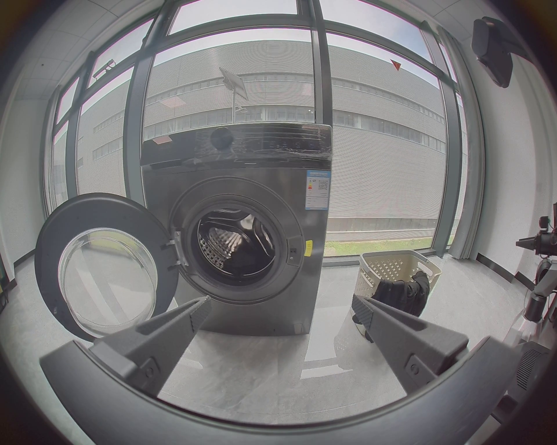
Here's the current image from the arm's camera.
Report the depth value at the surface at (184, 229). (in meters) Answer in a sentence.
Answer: Seen from the camera, the surface at (184, 229) lies at a depth of 0.437 m.
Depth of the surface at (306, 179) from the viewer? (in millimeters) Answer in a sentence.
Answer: The range from the camera to the surface at (306, 179) is 392 mm.
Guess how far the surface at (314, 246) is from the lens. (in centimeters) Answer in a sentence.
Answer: The estimated depth of the surface at (314, 246) from the camera is 45.1 cm.
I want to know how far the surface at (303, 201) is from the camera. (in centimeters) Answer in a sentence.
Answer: The camera is separated from the surface at (303, 201) by 41.0 cm.
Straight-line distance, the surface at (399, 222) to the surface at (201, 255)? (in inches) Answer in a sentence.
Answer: The estimated distance from the surface at (201, 255) to the surface at (399, 222) is 59.2 in.
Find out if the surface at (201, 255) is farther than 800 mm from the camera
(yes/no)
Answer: no
